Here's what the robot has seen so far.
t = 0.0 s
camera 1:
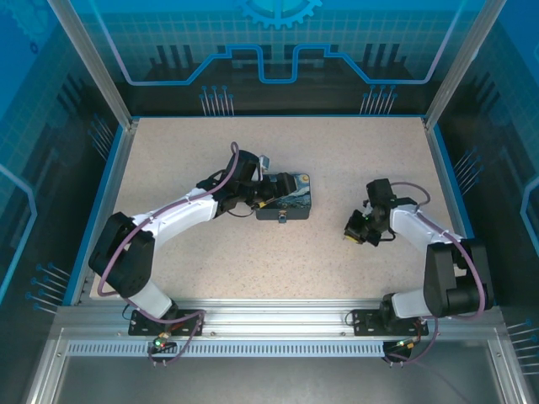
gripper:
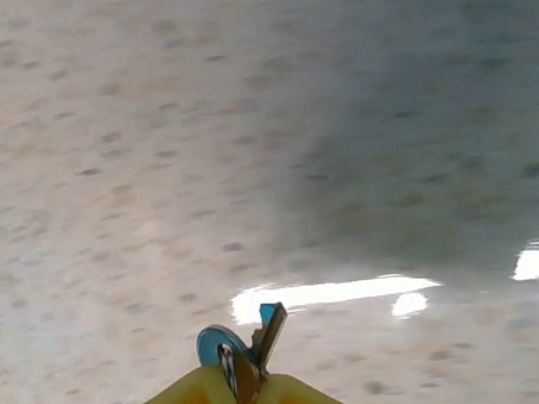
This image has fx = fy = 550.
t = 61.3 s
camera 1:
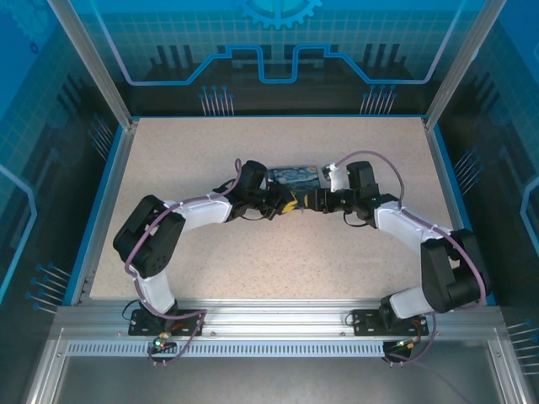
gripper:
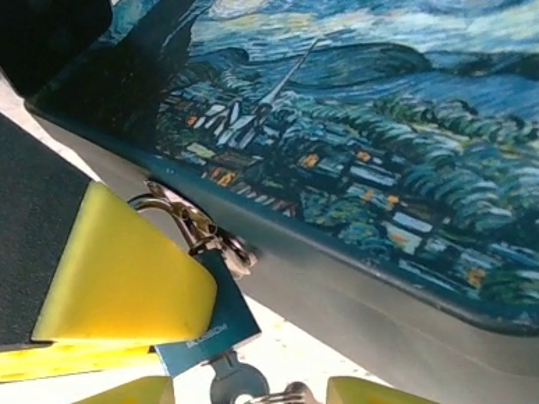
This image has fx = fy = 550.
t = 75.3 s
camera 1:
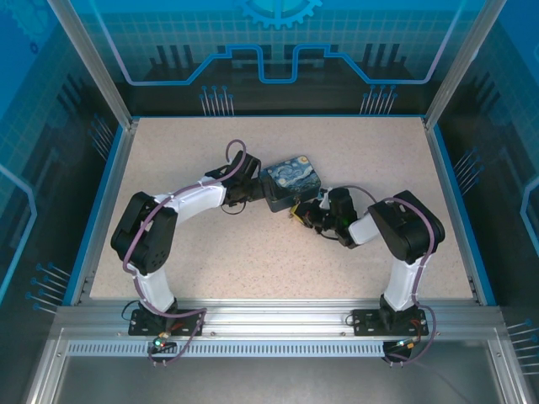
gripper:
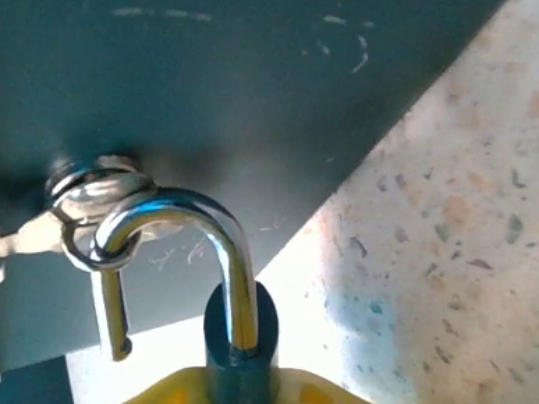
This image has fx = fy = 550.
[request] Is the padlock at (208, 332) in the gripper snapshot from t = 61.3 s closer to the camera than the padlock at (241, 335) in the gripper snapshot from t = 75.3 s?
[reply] no
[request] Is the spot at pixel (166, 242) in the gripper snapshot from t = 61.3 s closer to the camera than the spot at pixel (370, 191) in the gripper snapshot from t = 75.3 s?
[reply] no
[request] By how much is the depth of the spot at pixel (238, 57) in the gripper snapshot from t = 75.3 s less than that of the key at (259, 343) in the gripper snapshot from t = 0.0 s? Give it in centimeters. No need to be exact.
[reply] 3cm
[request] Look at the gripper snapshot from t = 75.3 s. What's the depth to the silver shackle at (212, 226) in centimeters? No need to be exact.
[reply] 7cm
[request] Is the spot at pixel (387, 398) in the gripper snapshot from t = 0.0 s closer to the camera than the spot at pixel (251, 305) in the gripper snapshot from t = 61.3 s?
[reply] yes
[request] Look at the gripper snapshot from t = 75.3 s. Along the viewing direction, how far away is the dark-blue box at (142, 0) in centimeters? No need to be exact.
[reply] 5cm
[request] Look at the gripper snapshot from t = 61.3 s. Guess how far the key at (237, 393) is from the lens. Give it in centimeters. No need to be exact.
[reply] 13cm
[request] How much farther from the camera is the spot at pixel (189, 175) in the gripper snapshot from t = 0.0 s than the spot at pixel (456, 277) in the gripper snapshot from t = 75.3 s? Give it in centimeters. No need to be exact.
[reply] 4cm
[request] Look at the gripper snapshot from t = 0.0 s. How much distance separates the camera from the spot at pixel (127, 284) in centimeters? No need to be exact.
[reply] 14cm
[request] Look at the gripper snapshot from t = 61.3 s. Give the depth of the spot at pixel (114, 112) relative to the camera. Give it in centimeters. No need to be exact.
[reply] 14cm
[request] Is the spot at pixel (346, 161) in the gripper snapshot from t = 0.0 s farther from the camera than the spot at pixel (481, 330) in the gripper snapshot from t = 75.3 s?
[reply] yes
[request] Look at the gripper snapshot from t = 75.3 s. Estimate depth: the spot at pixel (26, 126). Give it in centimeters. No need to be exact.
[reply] 6cm
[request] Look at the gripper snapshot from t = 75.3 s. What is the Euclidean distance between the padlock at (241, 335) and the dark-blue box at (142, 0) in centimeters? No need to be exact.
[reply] 4cm
